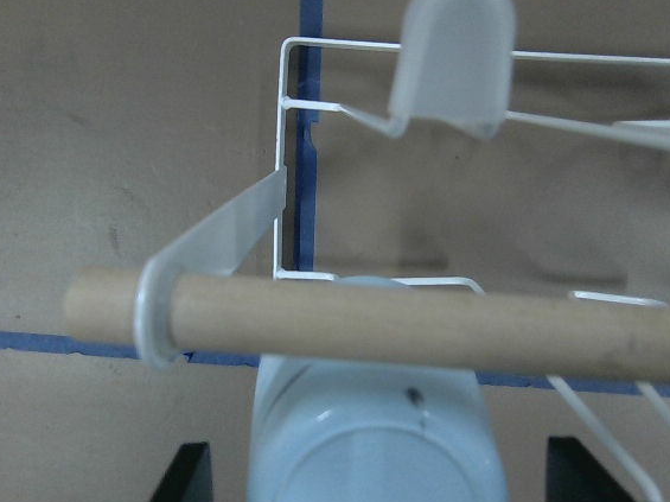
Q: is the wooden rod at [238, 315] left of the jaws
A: yes
